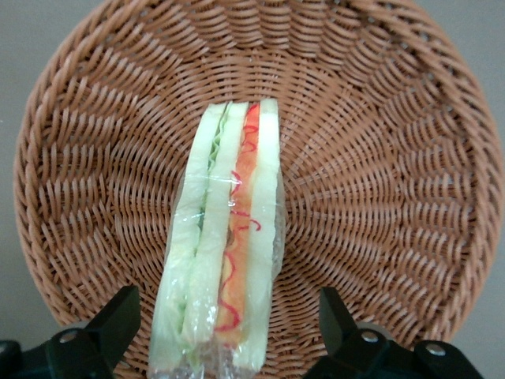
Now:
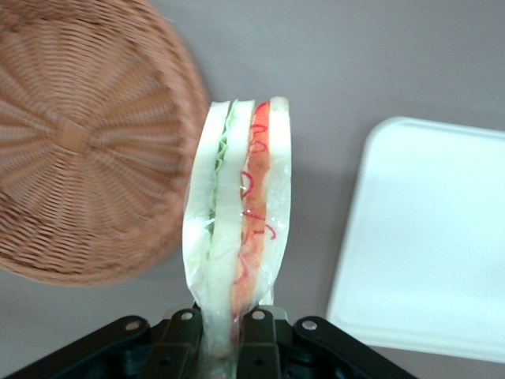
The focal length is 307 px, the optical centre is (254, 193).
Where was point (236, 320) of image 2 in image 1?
moved
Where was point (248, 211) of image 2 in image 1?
moved
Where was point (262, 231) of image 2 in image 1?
moved
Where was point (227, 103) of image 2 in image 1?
moved
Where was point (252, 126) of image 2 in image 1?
moved
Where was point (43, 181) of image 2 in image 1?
hidden
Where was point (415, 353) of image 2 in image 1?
out of view
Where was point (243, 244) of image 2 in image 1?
moved
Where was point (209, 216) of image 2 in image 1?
moved
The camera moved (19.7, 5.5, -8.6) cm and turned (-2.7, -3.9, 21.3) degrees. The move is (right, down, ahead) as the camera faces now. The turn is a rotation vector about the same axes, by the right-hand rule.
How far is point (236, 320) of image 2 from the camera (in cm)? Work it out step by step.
Same point in image 1: it moved, so can't triangulate
Estimated depth ≈ 11.5 cm
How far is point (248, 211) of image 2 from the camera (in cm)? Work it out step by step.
Same point in image 1: it moved, so can't triangulate
Estimated depth ≈ 12.8 cm
